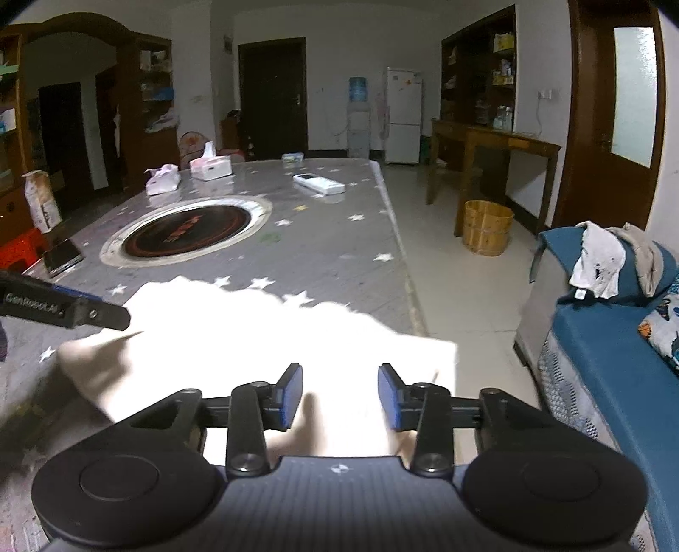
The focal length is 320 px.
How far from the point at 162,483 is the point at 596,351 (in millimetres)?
936

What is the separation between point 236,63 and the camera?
3.717 meters

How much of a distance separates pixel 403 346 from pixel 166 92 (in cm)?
456.0

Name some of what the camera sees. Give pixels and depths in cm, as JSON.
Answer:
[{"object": "garment", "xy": [263, 336], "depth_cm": 21.5}]

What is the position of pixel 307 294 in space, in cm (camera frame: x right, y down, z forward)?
(-3.2, 0.1, 30.7)

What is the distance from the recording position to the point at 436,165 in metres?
2.522

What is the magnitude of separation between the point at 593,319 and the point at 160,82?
4674mm

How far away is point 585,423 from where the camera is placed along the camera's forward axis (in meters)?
0.577

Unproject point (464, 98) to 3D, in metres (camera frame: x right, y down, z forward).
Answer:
(1.687, -2.639, 3.424)

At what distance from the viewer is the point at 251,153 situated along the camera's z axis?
4.291m

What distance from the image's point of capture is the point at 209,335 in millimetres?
217

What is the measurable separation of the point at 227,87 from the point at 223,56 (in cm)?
51.3

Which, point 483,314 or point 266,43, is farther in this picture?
point 266,43

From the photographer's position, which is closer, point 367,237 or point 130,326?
point 130,326

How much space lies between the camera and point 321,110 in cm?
421.8

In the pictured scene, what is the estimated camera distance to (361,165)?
85.8 centimetres

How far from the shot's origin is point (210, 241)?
432mm

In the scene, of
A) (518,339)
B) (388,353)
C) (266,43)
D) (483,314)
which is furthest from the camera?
(266,43)
